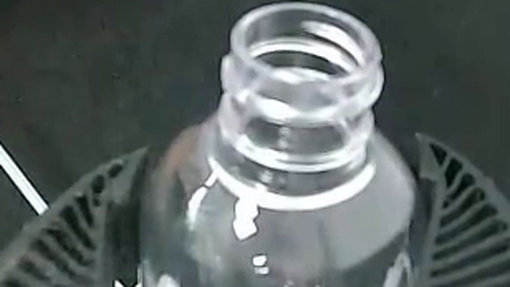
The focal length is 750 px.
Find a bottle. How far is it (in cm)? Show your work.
Pixel: (280, 204)
Opposite edges: (143, 241), (406, 241)
Size in pixels = 406 - 143 = 263 px
True size ≈ 4.0 cm
Depth = focal length * true size / size in pixels = 750 * 4.0 / 263 = 11.4 cm
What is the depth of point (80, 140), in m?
0.223
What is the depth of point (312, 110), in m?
0.104
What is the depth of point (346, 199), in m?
0.108
